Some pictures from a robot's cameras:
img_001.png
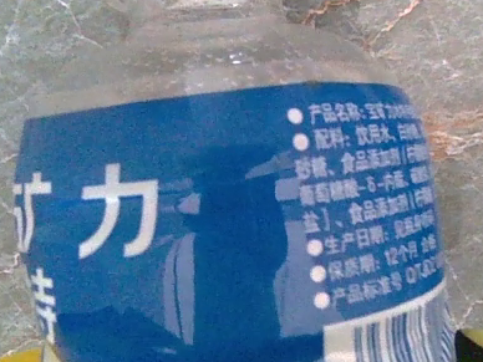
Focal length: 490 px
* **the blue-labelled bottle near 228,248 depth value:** 0.06 m
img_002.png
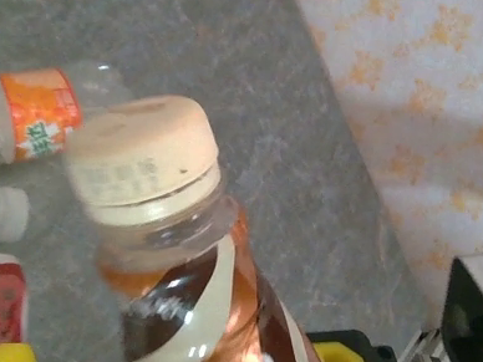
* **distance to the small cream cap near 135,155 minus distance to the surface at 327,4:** -0.57 m
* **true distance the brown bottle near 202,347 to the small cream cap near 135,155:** 0.05 m
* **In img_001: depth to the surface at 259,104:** 0.06 m
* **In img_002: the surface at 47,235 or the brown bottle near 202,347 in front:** The brown bottle near 202,347
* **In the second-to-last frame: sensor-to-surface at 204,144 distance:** 0.06 m
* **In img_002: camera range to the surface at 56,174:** 0.36 m
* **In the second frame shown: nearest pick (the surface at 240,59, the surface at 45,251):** The surface at 45,251
